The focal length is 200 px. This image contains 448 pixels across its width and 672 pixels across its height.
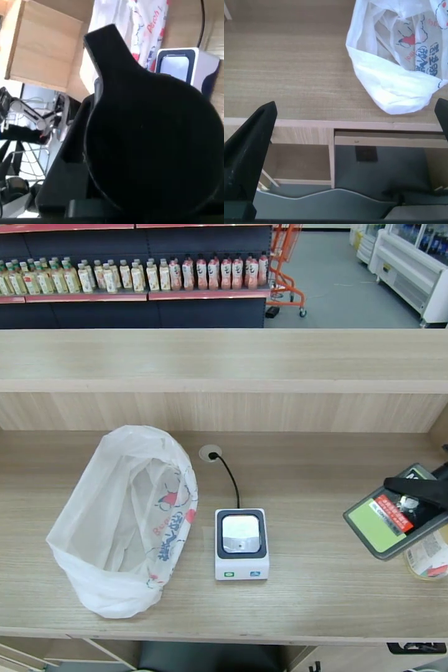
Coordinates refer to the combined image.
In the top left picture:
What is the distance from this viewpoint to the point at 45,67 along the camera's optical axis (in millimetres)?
885

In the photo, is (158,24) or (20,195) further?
(20,195)

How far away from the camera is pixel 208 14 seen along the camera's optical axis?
1.282 feet

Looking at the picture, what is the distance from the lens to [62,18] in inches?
33.75

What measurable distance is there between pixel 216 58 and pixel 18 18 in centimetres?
74.0

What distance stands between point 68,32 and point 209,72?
0.706 metres

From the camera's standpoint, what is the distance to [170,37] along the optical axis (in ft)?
1.520

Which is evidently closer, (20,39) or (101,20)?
(101,20)

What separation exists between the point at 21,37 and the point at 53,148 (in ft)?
7.454

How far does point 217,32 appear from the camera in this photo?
367 millimetres

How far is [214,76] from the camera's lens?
0.355 meters

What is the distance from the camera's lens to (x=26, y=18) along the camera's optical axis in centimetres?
79.7

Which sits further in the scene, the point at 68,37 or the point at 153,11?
the point at 68,37

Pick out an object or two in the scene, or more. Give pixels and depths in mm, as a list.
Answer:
- scanner (186, 65): 333 mm

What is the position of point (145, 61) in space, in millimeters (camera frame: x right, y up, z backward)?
(71, 110, -437)

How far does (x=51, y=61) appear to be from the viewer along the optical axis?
0.890 m

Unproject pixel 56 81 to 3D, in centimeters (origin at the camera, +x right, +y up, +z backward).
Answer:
(-25.3, 13.9, -92.5)

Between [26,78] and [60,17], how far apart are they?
29.5 centimetres
